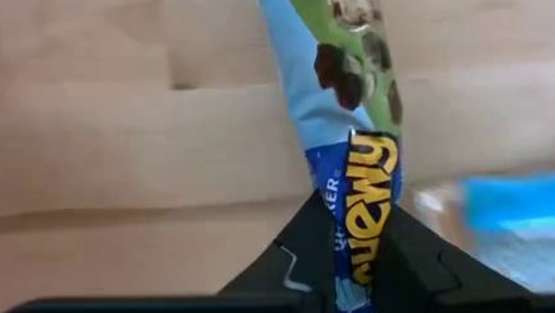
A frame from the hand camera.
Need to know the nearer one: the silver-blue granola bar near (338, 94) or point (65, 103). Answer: silver-blue granola bar near (338, 94)
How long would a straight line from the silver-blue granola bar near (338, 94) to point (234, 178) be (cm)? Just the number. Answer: 6.5
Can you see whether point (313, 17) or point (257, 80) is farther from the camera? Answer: point (257, 80)
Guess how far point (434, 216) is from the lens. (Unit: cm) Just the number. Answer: 12.8
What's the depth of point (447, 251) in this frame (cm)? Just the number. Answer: 7.0
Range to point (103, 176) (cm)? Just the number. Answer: 14.3
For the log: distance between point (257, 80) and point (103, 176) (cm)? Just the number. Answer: 6.1
